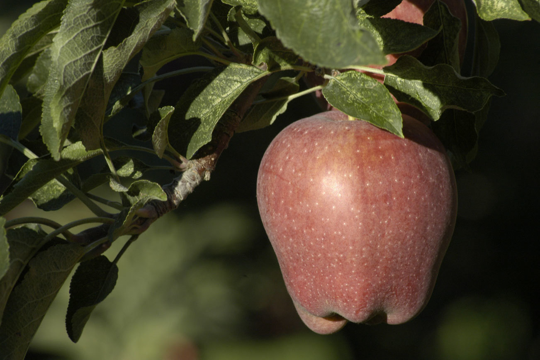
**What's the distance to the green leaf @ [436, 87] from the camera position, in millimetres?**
~263 millimetres

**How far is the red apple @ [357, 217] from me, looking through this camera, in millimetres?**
~272 millimetres

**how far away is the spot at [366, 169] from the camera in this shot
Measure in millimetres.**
~273 millimetres

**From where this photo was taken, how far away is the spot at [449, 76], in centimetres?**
~26.1 centimetres

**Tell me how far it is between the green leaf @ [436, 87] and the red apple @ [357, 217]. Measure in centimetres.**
~5.6 centimetres

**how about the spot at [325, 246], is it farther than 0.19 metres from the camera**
yes

